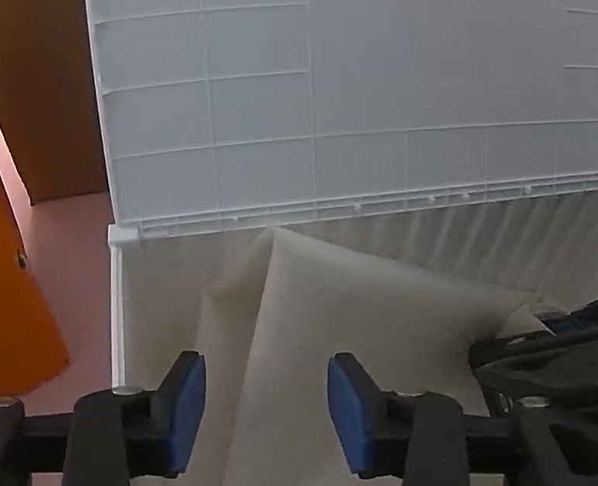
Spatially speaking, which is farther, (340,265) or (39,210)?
(39,210)

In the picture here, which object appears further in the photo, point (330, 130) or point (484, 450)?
point (330, 130)

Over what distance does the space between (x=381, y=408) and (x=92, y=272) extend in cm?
20.7

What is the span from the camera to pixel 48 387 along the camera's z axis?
22.6 cm

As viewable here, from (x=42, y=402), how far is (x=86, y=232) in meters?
0.099

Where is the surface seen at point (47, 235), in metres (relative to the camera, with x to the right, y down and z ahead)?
(-0.132, -0.004, 0.283)

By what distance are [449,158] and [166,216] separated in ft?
0.295

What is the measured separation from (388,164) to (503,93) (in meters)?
0.045

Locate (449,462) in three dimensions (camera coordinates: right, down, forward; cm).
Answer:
(2.2, 3.1, 7.7)

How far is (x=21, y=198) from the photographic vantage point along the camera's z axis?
298 millimetres

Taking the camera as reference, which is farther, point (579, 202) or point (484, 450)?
point (579, 202)

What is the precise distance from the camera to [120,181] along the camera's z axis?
0.157 metres

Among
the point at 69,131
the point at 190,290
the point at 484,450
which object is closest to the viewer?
the point at 484,450

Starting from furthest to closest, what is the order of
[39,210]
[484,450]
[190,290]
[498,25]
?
[39,210] → [190,290] → [498,25] → [484,450]

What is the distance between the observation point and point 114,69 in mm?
142

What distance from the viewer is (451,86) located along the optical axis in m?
0.167

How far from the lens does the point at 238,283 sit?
18.4 cm

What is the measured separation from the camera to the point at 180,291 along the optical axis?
0.592ft

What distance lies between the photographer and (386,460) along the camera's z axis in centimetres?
9.3

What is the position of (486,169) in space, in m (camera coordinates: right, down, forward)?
(0.062, -0.024, 0.183)

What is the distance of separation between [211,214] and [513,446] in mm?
111

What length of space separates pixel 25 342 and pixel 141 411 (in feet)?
0.429

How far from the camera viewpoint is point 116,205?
0.160m
